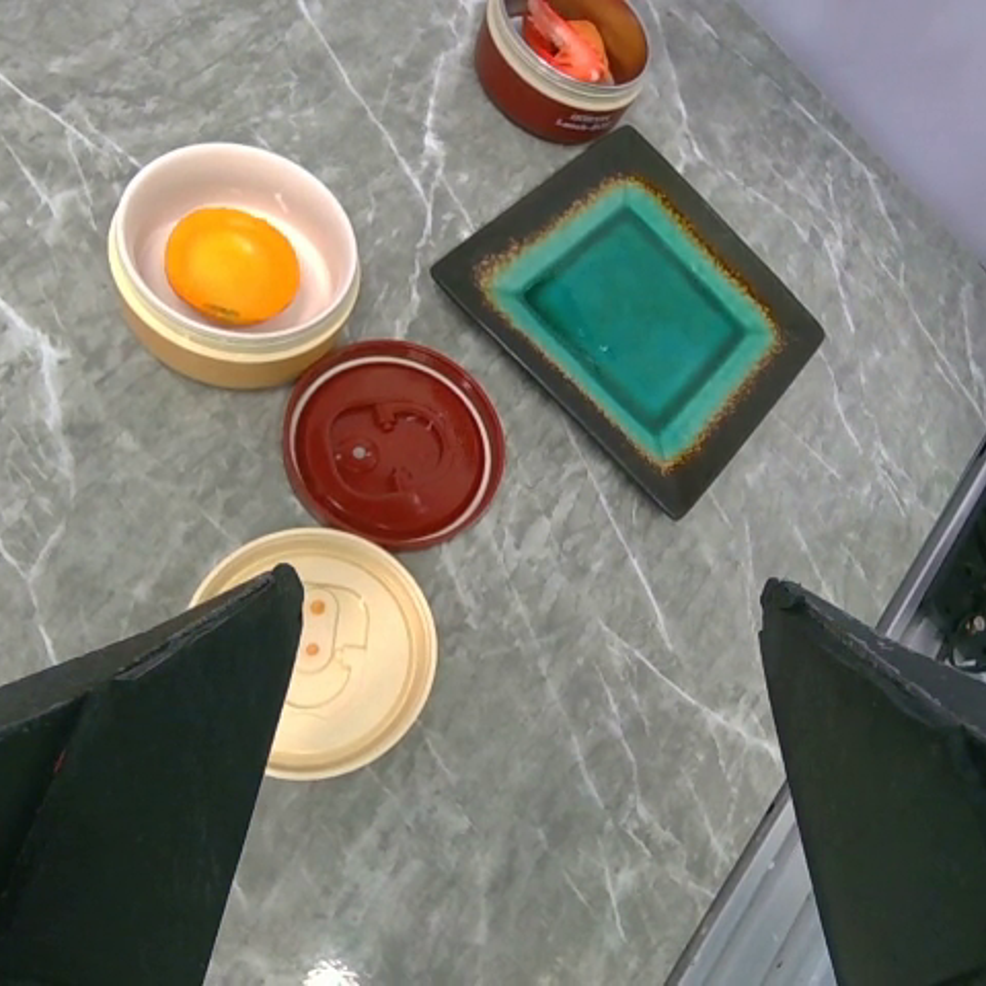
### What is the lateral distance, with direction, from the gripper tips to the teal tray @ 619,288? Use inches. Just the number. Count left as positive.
-1.6

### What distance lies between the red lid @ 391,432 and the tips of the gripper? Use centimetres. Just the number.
30.9

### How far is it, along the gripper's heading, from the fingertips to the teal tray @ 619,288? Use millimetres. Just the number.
362

